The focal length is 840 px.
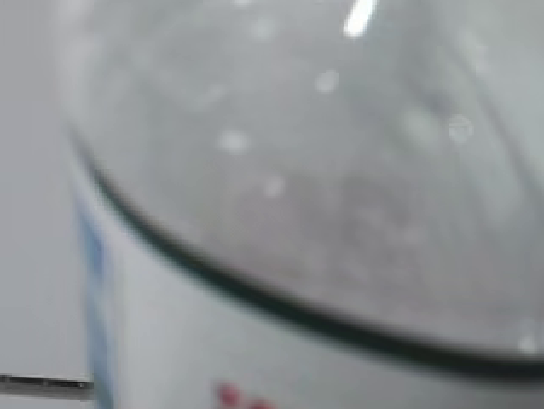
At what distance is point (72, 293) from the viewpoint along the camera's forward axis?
33.0 cm

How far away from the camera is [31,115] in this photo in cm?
32.6

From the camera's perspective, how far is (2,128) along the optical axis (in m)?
0.327

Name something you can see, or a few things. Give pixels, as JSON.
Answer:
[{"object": "bottle", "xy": [413, 239]}]

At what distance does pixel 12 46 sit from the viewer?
0.325 m

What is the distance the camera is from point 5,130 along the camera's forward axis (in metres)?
0.327

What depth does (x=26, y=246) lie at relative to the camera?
0.329 meters

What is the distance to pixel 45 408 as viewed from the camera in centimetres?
33.3

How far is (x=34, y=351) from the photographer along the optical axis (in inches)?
12.99
